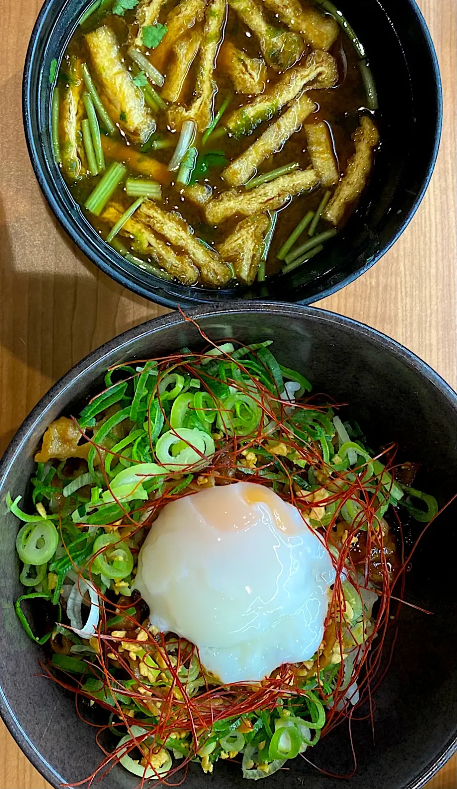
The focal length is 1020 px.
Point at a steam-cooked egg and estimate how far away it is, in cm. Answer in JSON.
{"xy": [237, 580], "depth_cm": 29.1}
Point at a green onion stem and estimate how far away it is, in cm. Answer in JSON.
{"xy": [94, 131], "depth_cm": 31.5}
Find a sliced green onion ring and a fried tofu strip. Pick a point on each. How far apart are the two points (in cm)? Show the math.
Sliced green onion ring: at (184, 447), depth ≈ 30.0 cm
Fried tofu strip: at (72, 121), depth ≈ 31.2 cm
Difference across the image ≈ 10.5 cm
Depth difference = 31.2 − 30.0 = 1.2 cm
Distance = √(difference across the image² + depth difference²) = √(10.5² + 1.2²) = 10.6 cm
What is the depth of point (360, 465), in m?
0.31
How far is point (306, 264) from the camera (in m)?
0.33
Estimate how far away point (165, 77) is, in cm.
31.8
